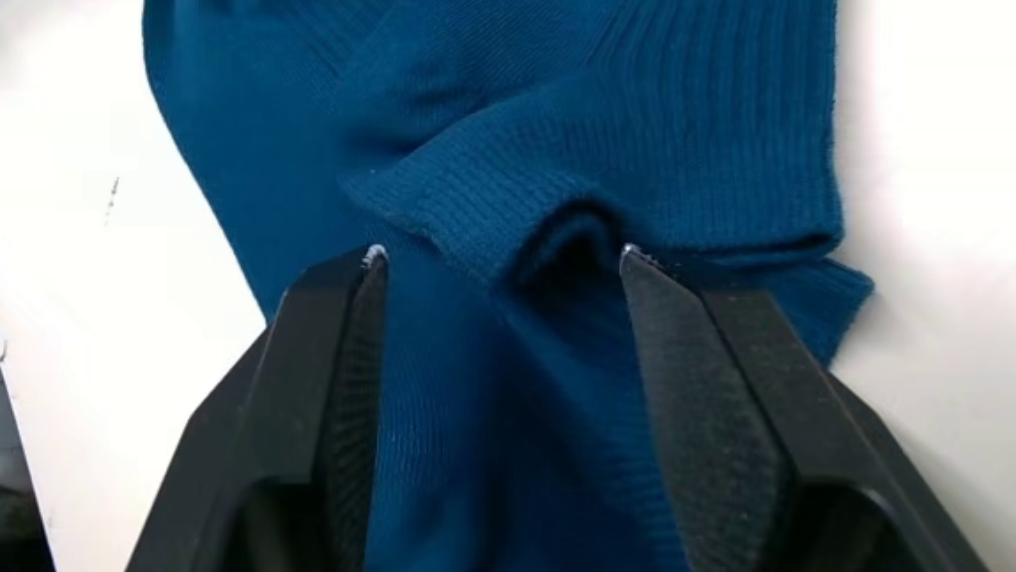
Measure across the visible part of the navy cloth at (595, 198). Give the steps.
Real size: about 12.9 cm
Opposite edges: (207, 198), (838, 198)
Size in pixels = 838 - 207 = 631 px
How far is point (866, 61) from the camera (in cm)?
12.0
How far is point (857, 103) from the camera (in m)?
0.117
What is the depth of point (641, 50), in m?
0.128
